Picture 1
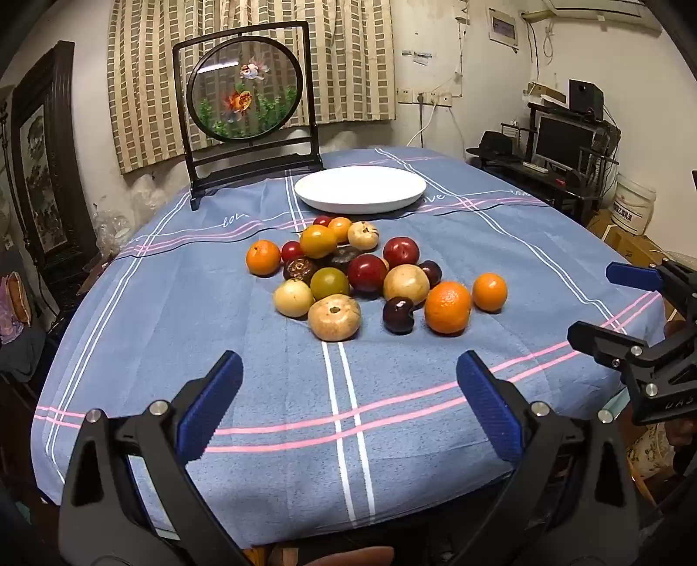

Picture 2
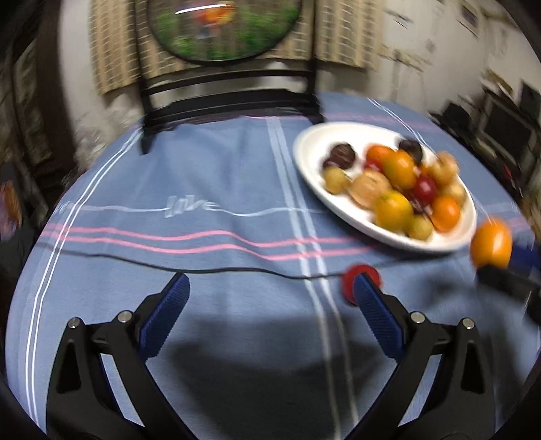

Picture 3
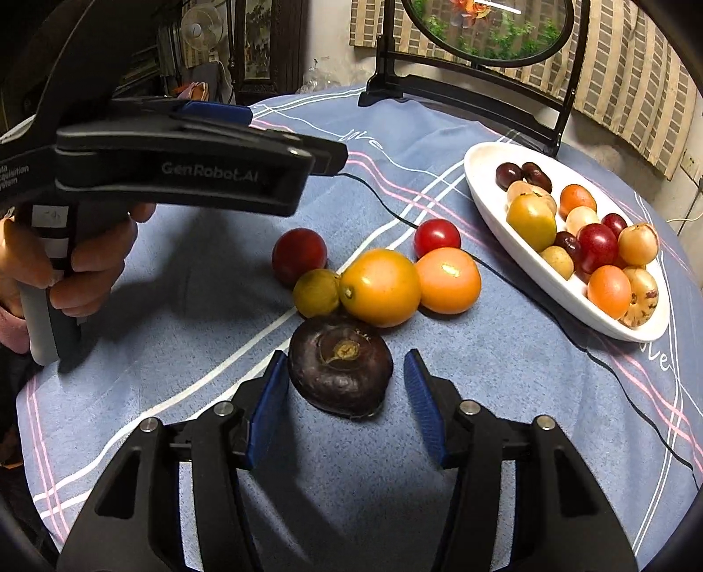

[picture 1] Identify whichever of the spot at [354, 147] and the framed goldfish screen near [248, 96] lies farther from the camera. the spot at [354, 147]
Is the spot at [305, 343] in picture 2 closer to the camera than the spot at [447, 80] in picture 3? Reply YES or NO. YES
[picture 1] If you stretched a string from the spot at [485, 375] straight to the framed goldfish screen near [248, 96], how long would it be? 28.7in
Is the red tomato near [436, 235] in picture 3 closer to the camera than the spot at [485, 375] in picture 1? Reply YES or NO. NO
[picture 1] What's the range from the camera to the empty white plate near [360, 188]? 21.4in
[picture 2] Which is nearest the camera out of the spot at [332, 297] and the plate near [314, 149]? the spot at [332, 297]
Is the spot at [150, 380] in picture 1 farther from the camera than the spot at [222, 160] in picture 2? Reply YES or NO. NO
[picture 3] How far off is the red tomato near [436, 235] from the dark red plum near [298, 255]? 3.2in
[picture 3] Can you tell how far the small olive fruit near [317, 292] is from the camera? 5.0in
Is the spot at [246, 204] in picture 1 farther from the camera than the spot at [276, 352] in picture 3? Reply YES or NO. YES
